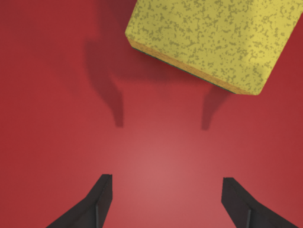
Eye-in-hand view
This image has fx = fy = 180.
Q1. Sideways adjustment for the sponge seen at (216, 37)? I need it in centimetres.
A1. Right 3.6 centimetres

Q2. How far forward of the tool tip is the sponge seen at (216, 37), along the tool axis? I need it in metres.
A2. About 0.024 metres

